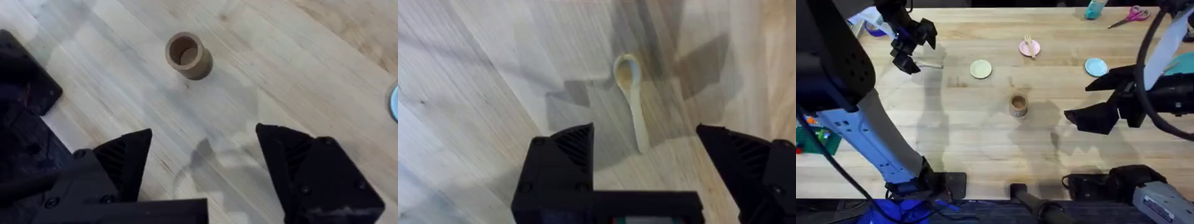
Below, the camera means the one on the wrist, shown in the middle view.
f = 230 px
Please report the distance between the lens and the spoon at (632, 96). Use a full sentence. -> The camera is separated from the spoon at (632, 96) by 8.5 in.
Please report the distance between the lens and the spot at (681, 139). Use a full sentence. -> The camera is separated from the spot at (681, 139) by 9.9 in.
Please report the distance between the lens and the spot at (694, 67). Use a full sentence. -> The camera is separated from the spot at (694, 67) by 8.3 in.
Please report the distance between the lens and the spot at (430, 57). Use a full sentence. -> The camera is separated from the spot at (430, 57) by 7.3 in.
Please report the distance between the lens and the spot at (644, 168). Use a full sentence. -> The camera is separated from the spot at (644, 168) by 10.5 in.
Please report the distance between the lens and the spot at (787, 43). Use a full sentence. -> The camera is separated from the spot at (787, 43) by 8.3 in.
